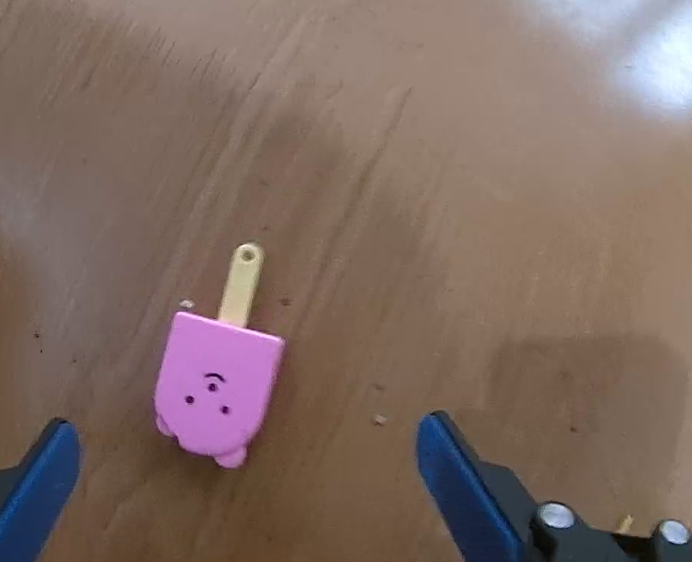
How long would a straight line from the pink toy popsicle located at (x=216, y=389) to the surface at (x=539, y=322) be? Tell me briefly.
Answer:
Roughly 12 cm in a straight line.
please estimate depth for the pink toy popsicle located at (x=216, y=389)
Tell me briefly.
Answer:
13 cm from the camera.
Say the depth of the surface at (x=132, y=140). Answer in a sentence.
Answer:
The surface at (x=132, y=140) sits about 15 cm away.
Guess how far the surface at (x=146, y=461) is from the lens. Answer in a sentence.
Answer:
Its depth is about 14 cm.
Please tell me the depth of the surface at (x=539, y=322) as seen from the camera. Tell me briefly.
Answer:
17 cm.
How far does the camera sit from the surface at (x=240, y=239)? Tell me briefly.
Answer:
Roughly 15 cm from the viewpoint.
